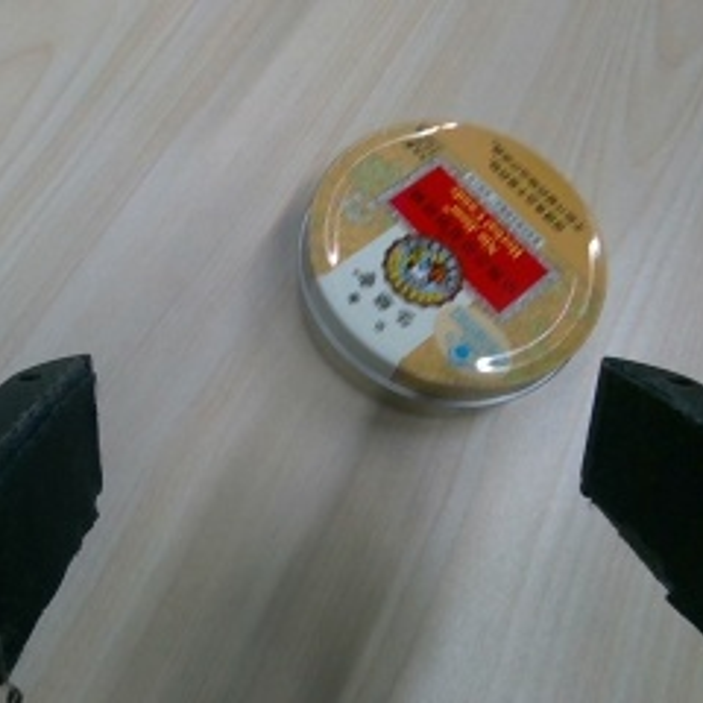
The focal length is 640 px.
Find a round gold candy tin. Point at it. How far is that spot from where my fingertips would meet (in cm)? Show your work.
Where the fingertips would meet: pixel (341, 394), depth ≈ 11.4 cm
Round gold candy tin: pixel (452, 262), depth ≈ 14.3 cm
Ahead = object depth - fingertip depth = 14.3 - 11.4 = 2.9 cm
Right of the fingertips ≈ 2.8 cm
Down from the fingertips ≈ -2.8 cm
Straight-line distance = sqrt(ahead^2 + right^2 + down^2) = sqrt(2.9^2 + 2.8^2 + (-2.8)^2) = 4.9 cm
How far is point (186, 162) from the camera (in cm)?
17.5
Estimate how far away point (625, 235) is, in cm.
18.0
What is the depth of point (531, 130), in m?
0.19
